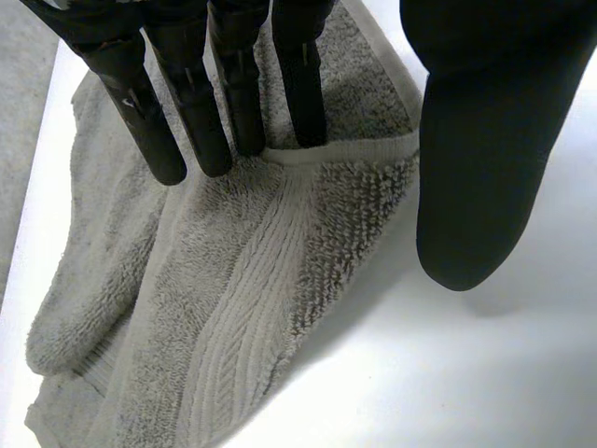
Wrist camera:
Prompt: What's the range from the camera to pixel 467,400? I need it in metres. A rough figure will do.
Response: 0.13 metres.

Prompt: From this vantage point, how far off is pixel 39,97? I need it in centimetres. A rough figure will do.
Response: 72 centimetres.

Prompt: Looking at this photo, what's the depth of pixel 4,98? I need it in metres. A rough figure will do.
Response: 0.67 metres.

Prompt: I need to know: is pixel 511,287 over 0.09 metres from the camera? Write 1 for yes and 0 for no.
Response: 1

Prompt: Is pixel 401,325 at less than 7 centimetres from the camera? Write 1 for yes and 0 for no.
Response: 0

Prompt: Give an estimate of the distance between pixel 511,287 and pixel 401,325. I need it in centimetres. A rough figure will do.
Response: 4 centimetres.

